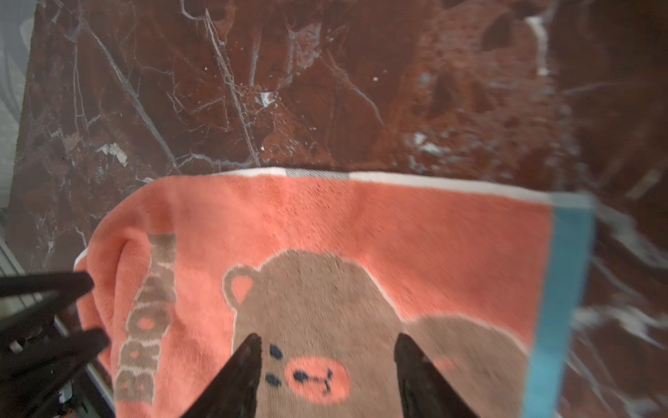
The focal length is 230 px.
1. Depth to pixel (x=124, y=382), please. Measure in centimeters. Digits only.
21.5
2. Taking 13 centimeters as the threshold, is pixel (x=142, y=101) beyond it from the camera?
Yes
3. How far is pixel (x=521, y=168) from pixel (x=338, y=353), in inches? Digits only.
5.7
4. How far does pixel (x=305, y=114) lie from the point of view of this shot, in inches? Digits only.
6.2
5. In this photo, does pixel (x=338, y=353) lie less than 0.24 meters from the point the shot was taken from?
Yes
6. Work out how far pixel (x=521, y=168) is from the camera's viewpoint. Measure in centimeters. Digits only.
11.6
